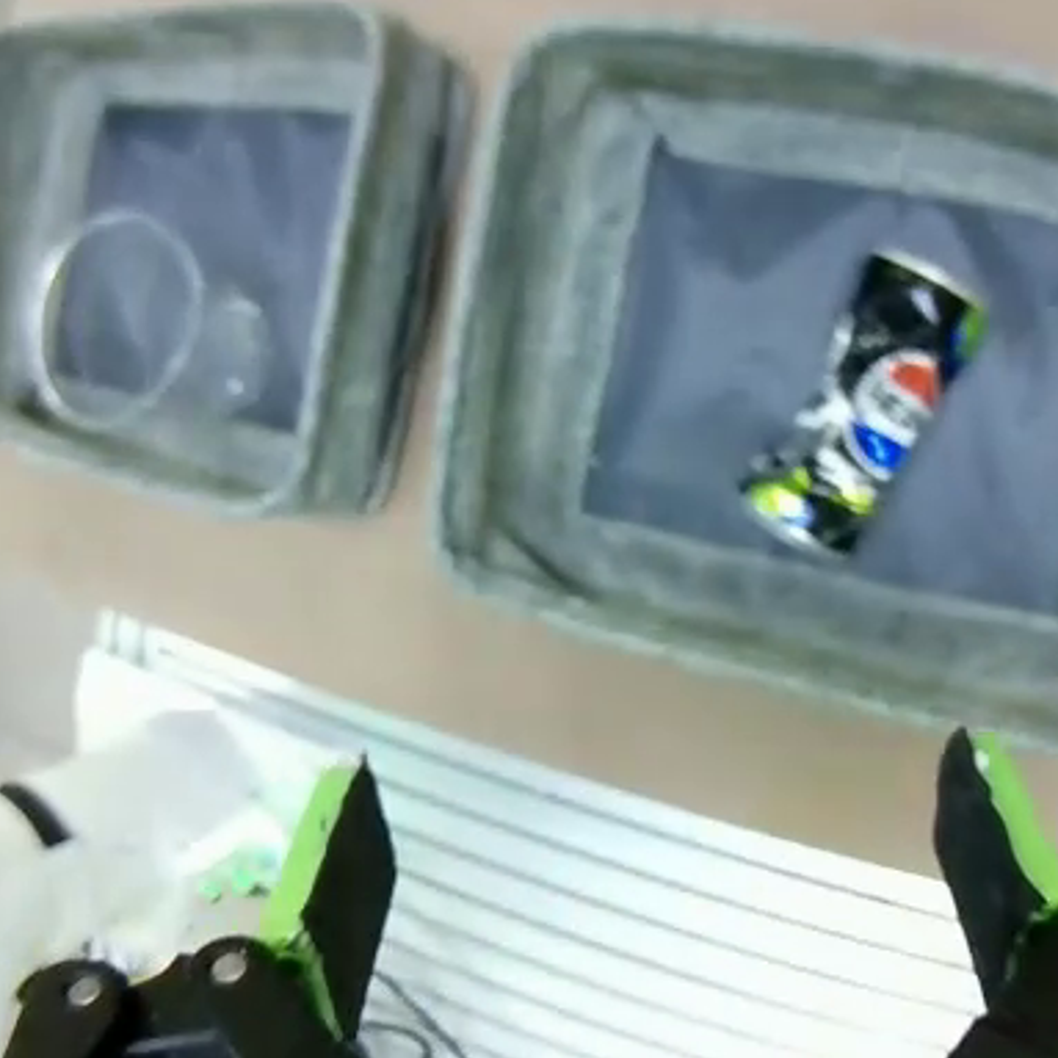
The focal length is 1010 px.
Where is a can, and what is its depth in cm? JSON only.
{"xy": [868, 399], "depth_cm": 36.2}
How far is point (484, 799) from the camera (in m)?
0.62
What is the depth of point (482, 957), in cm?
63.0
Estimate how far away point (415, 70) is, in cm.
38.8
